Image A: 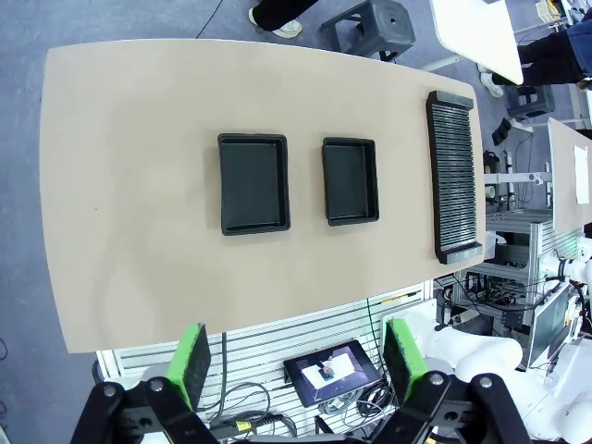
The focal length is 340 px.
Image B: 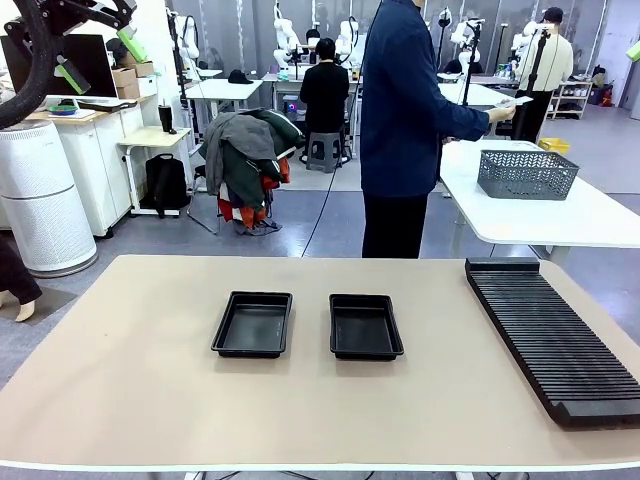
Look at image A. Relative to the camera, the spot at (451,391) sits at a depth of 3.9 inches.
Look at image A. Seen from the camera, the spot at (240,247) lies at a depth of 25.6 inches.
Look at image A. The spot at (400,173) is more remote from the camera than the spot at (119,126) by 11.0 inches.
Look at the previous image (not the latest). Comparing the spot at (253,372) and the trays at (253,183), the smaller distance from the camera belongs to the trays at (253,183).
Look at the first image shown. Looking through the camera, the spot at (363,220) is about 29.0 inches away.
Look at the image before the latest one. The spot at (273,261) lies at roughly 26.9 inches from the camera.
